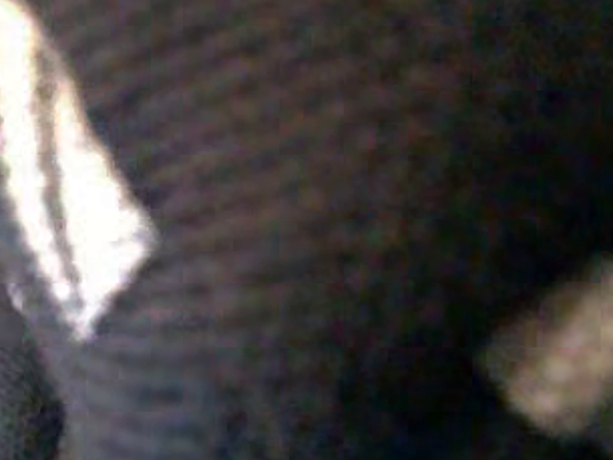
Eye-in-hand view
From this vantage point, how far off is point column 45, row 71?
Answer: Around 0.059m.
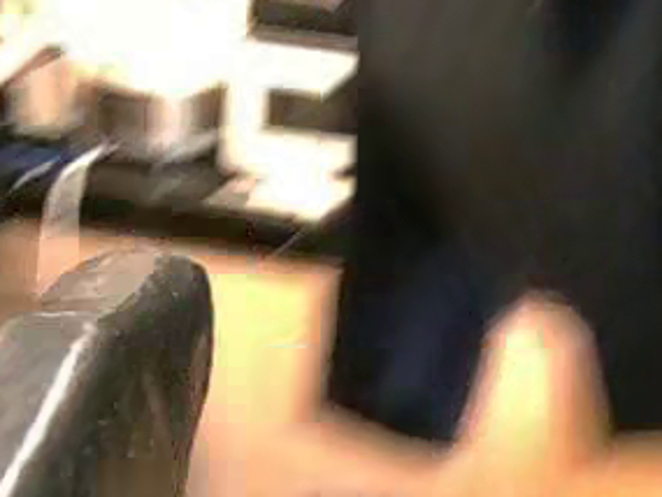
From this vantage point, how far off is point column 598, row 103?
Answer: Around 0.315m.
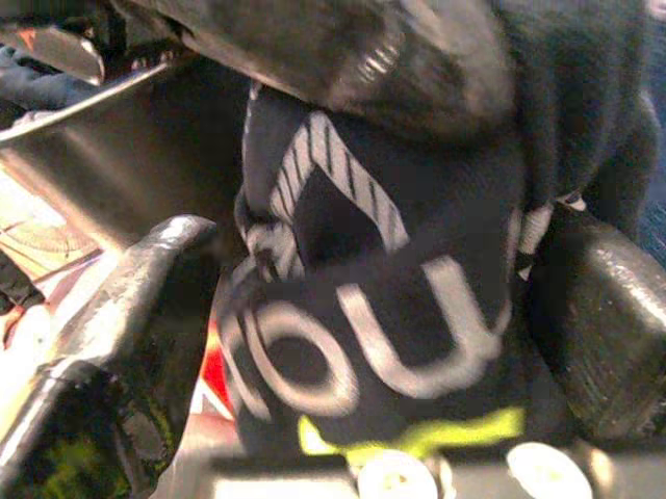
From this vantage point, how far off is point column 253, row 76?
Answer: Around 0.077m.
